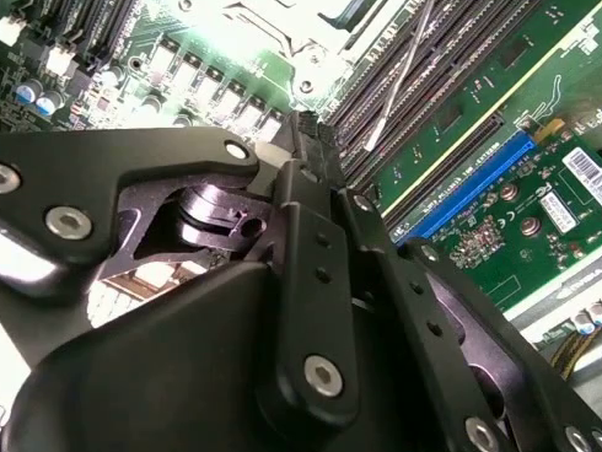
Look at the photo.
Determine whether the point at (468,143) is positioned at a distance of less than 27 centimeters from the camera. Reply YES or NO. YES.
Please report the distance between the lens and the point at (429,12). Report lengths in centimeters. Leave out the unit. 17.6
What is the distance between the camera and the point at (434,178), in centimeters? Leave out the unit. 22.0
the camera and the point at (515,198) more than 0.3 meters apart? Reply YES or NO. NO.
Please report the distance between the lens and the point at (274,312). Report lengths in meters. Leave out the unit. 0.078
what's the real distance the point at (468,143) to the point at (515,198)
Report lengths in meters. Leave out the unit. 0.029
